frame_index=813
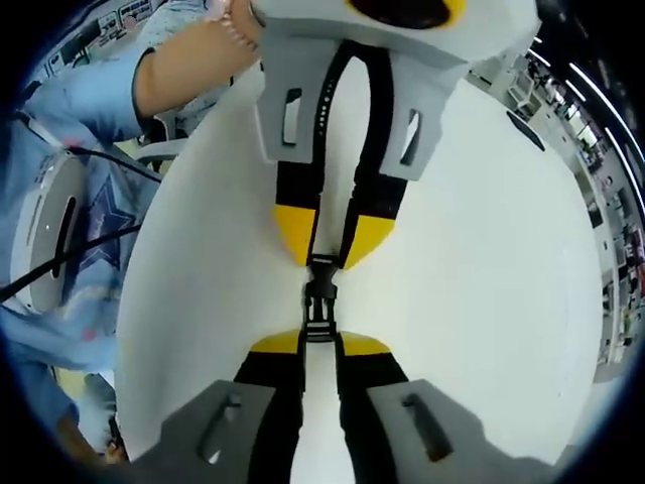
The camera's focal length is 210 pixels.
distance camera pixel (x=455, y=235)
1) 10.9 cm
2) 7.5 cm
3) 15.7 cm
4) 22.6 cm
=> 3
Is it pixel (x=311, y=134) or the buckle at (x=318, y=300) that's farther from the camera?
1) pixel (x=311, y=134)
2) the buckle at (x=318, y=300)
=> 2
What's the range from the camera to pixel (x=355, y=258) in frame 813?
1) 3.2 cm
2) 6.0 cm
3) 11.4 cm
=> 3
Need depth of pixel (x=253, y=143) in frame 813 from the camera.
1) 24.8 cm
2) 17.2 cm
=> 2
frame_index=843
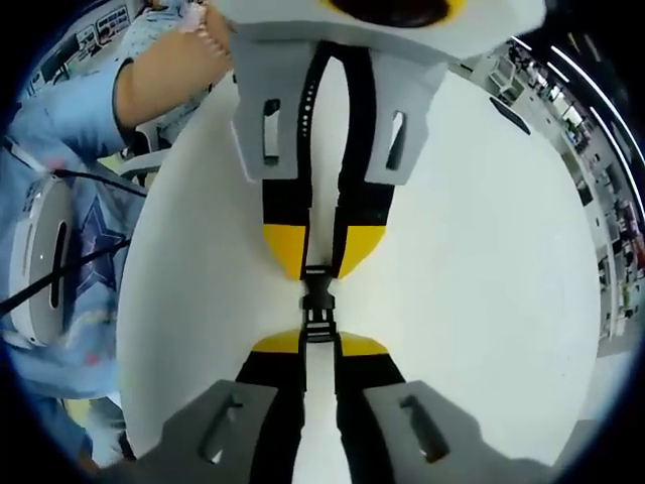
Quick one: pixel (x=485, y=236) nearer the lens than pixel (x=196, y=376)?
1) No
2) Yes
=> 1
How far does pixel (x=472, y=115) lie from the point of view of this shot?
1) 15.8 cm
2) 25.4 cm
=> 2
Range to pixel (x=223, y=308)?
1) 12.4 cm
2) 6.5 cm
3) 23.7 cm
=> 1
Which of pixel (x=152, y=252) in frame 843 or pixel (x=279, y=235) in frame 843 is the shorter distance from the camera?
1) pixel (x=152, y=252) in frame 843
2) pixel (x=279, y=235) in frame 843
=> 2
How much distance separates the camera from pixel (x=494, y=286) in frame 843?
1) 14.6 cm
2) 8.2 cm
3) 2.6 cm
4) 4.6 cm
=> 1
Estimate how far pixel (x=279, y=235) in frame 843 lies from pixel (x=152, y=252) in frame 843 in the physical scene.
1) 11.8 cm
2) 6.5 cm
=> 1
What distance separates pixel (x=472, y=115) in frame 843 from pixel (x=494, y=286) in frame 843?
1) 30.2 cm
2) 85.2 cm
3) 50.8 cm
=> 1
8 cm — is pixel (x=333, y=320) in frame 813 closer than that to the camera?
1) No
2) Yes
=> 1
